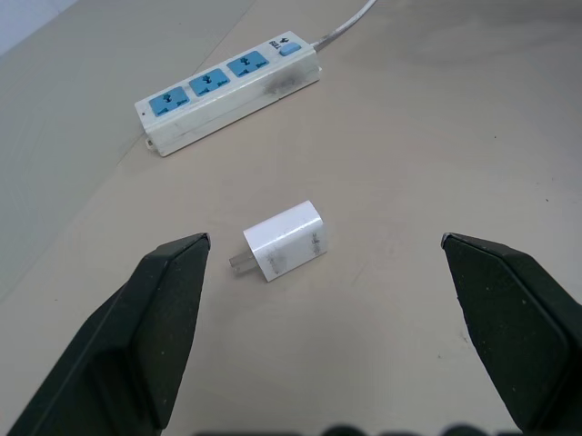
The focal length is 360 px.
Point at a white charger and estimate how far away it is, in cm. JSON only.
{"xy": [286, 241], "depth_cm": 21.3}
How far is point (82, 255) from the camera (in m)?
0.280
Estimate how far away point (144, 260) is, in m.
0.074
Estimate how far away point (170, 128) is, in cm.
31.3
